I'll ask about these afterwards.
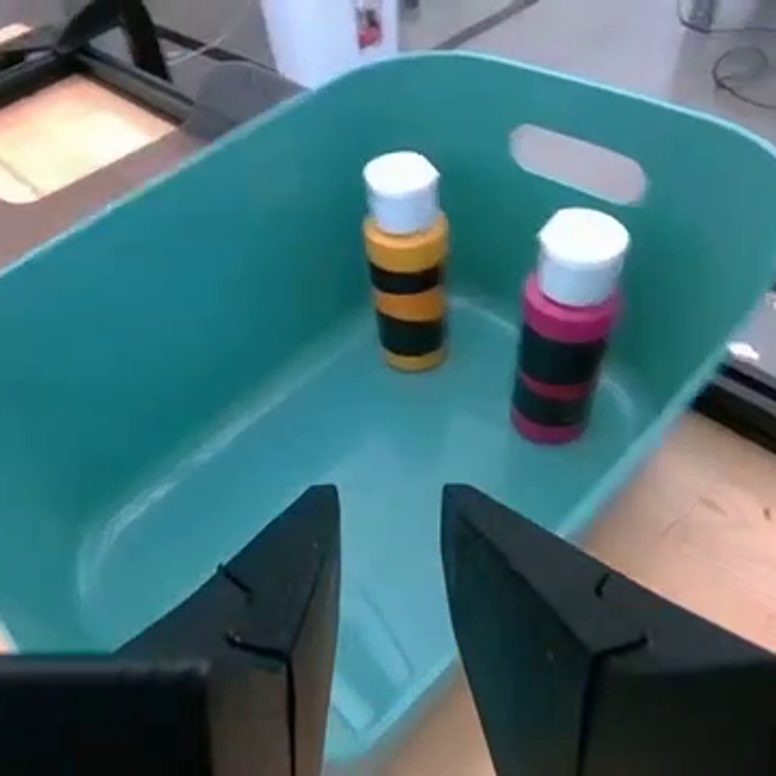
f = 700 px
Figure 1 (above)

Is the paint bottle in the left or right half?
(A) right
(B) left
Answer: (A) right
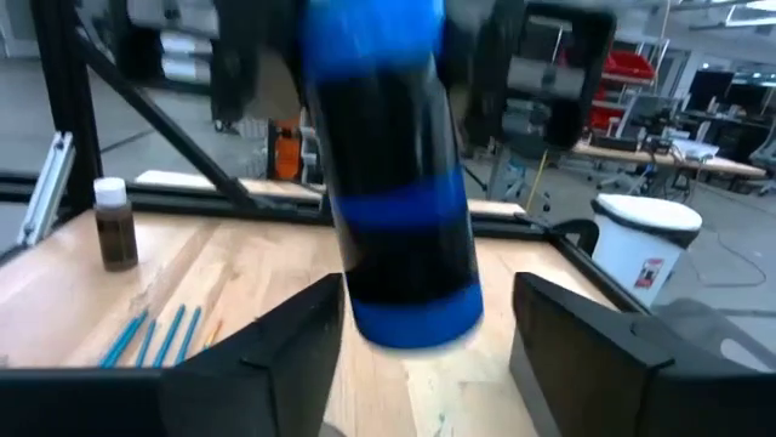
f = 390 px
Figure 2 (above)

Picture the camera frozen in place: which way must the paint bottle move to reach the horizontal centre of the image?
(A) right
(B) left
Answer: (A) right
